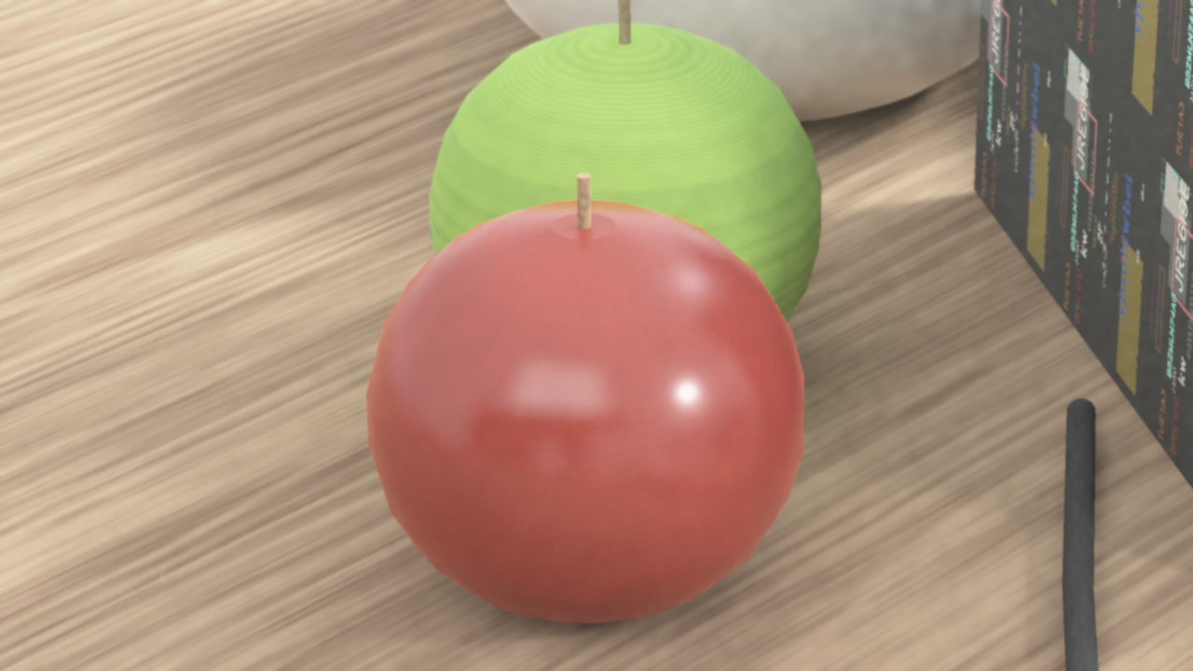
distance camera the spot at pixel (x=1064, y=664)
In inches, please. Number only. 27.9
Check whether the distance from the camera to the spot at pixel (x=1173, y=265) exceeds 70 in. no
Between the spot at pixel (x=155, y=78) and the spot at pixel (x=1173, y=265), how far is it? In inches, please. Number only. 12.4
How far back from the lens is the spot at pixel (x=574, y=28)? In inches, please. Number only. 36.0
